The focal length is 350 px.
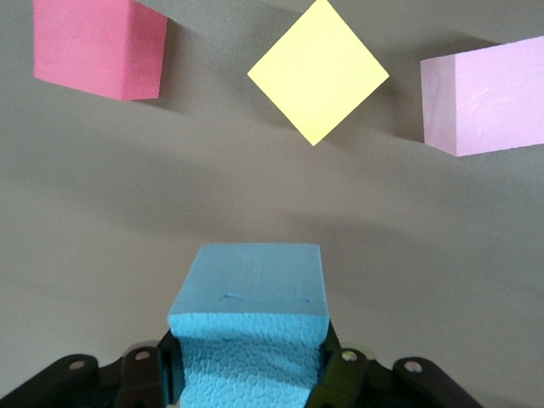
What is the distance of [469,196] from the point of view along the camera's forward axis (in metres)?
0.282

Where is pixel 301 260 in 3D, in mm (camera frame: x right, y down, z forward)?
(14, 26, 158)

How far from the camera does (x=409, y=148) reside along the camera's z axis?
274mm

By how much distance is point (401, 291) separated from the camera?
1.033 feet

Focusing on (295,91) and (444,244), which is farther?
(444,244)

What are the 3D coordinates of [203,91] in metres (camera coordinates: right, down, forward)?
(-0.054, -0.089, 0.273)

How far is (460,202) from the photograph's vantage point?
284mm

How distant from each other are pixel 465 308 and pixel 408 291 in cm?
5.7

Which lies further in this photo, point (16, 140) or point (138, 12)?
point (16, 140)

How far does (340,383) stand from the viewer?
95 millimetres

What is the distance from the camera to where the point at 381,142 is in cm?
27.5

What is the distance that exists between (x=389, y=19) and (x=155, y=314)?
1.091 ft

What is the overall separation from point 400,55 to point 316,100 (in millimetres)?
95

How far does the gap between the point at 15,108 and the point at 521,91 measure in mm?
374

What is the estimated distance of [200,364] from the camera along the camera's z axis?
5.07 inches

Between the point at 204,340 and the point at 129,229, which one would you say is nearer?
the point at 204,340

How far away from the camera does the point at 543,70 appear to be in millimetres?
197

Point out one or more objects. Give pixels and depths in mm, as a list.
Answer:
- blue cube [249, 326]: 123 mm
